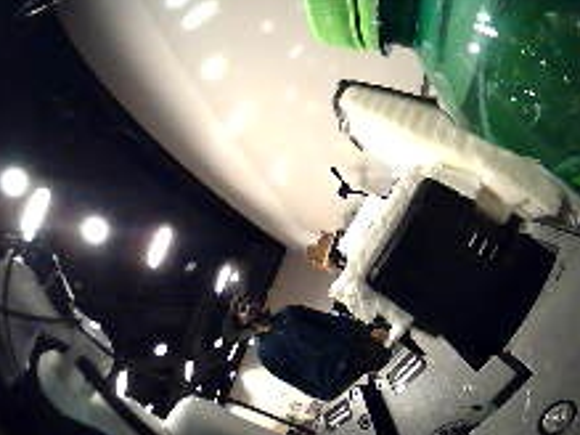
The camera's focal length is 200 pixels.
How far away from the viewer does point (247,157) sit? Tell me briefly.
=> Estimated at 1.74 meters.
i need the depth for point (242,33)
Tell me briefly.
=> Roughly 0.68 meters from the viewpoint.
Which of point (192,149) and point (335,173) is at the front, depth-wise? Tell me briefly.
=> Looks like point (335,173).
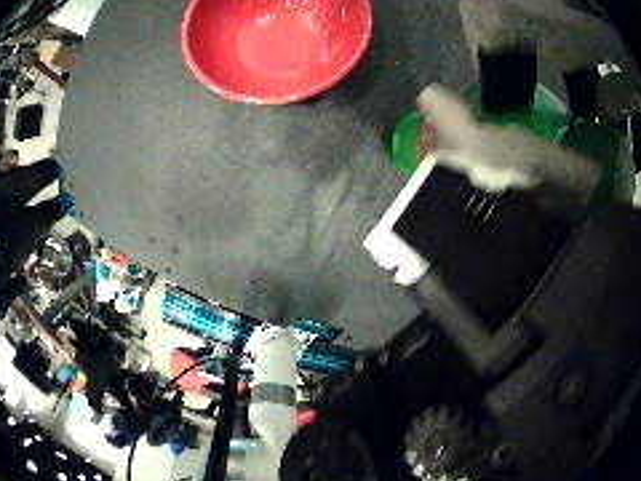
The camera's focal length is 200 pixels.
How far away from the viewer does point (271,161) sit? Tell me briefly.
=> Estimated at 0.22 meters.
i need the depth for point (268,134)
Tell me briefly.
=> Roughly 0.20 meters from the viewpoint.
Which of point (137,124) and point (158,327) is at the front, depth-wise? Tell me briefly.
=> Looks like point (137,124).
